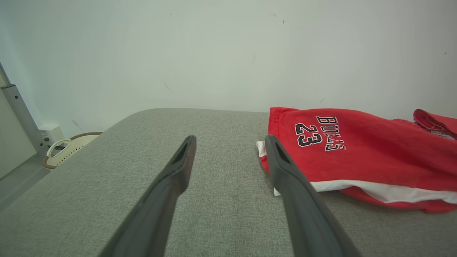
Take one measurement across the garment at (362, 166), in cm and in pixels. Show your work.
Physical size ≈ 11.0 cm
Endpoints: (362, 199), (363, 112)
Size in the image = √((363 - 362)² + (199 - 112)²) = 87 px
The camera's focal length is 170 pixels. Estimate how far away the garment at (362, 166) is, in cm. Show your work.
Distance from the camera = focal length · physical size / size in the image = 170 · 11.0 / 87 = 21.5 cm
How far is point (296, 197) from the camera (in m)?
0.068
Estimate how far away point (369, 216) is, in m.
0.194
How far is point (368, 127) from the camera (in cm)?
21.8
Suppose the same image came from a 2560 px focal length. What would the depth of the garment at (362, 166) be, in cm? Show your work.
Distance from the camera = focal length · physical size / size in the image = 2560 · 11.0 / 87 = 323.7 cm
